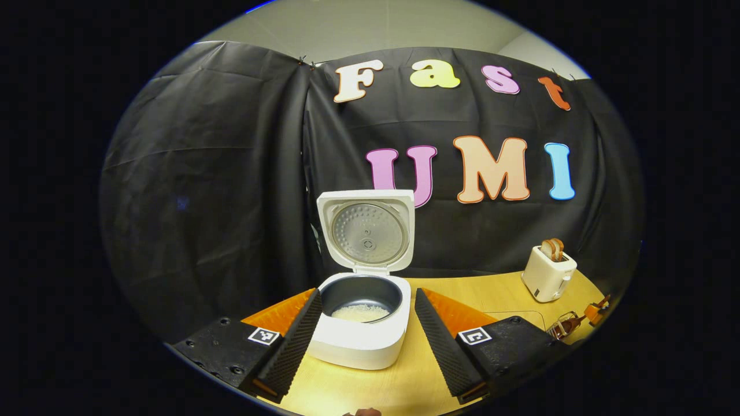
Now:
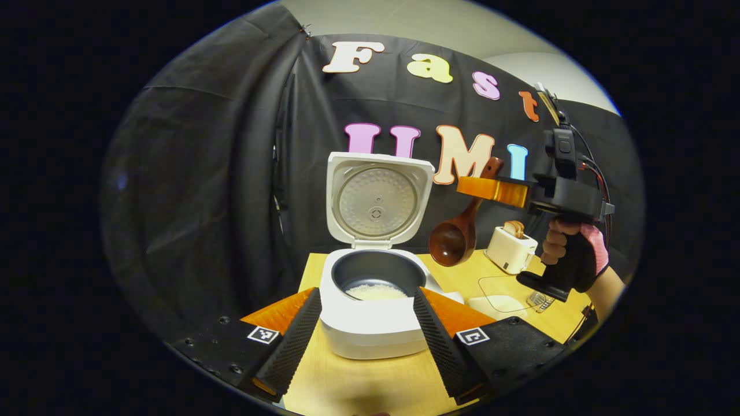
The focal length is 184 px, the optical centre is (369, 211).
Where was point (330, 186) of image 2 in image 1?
[324, 222]
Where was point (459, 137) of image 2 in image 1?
[482, 147]
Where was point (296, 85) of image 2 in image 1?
[312, 122]
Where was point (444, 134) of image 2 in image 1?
[463, 147]
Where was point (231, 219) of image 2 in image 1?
[269, 243]
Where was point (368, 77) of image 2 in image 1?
[376, 100]
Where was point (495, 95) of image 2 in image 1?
[513, 88]
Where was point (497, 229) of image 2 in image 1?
[534, 248]
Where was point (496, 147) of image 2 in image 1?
[529, 150]
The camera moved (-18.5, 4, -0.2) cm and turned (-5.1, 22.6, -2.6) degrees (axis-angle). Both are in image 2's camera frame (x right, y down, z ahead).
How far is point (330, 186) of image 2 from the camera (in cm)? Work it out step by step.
Match in image 1: (324, 222)
Lens distortion: small
Corrected for the turn = (324, 222) rotated by (5.1, -22.6, 2.6) degrees = (234, 202)
Disparity in x = 234 - 330 = -96 px
Pixels from centre = 234 - 369 = -135 px
Depth = (focal length × move right - pixels from centre × move ahead) / disparity = (184 × (-18.5) - (-135) × (-0.2)) / (-96) = (-3404 - 27) / (-96) = -3431 / (-96) = 35.7 cm
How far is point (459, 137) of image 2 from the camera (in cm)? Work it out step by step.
Match in image 1: (482, 147)
Lens distortion: too large to triangulate
Depth ≈ 65.5 cm
